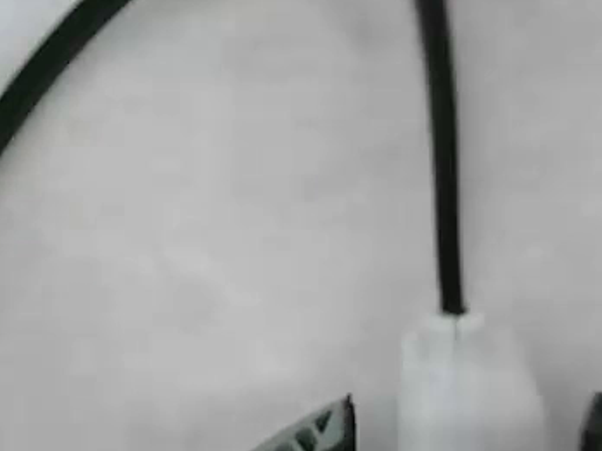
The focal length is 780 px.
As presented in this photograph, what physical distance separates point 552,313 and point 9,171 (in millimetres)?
77

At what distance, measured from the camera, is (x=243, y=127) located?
4.07 inches

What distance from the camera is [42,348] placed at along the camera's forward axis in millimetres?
120

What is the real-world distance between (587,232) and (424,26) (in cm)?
3.6

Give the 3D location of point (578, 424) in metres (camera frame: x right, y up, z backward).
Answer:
(0.044, -0.032, -0.120)

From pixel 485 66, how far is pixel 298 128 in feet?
0.082

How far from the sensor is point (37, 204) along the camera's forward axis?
0.361 feet

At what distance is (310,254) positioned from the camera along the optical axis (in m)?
0.110

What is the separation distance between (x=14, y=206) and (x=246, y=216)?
3.1 centimetres

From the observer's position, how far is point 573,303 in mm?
111

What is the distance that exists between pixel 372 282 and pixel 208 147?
0.096ft

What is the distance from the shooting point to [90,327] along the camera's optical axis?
11.7 centimetres

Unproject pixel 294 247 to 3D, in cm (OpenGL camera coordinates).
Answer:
(-0.1, -0.3, -11.0)

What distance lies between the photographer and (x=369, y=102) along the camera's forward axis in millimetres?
101

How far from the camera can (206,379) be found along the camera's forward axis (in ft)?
0.393

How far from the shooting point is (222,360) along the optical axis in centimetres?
11.8

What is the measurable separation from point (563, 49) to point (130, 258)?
2.52 inches

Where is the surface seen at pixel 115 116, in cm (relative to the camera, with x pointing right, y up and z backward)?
(-2.3, 1.4, -10.4)
